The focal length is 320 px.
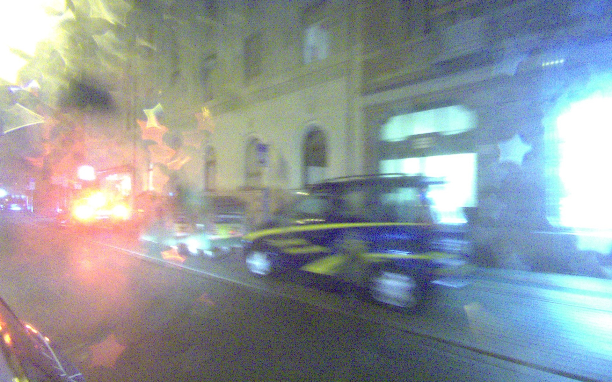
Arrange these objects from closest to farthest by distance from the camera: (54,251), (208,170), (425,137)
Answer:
1. (425,137)
2. (54,251)
3. (208,170)

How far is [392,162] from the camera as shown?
8165mm

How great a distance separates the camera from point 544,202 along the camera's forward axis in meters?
5.87

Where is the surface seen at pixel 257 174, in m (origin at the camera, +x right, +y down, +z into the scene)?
(-1.66, -0.57, 11.95)

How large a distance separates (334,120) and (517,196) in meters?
4.93

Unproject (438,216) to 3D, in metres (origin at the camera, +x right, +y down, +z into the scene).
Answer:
(1.57, 0.29, 3.64)

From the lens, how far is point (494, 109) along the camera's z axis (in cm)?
642

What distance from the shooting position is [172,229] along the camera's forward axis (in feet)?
25.3

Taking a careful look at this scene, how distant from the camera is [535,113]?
6.02 metres

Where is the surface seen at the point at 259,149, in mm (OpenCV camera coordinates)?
(-1366, -1293, 10396)

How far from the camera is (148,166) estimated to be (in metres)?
18.4

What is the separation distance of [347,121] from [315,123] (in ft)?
4.15

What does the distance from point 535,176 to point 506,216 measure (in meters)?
0.89

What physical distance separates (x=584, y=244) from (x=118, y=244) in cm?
1150

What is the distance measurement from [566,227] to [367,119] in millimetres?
4722

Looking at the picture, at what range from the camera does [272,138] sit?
10931 millimetres

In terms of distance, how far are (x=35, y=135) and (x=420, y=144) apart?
3857 cm

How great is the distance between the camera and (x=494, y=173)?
6.44m

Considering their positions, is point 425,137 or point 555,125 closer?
point 555,125

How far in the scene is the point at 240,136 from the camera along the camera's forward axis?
1223cm

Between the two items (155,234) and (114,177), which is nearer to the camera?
(155,234)

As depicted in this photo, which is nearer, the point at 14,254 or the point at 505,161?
the point at 505,161

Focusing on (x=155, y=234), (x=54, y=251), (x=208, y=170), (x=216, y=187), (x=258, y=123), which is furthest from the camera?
(x=208, y=170)
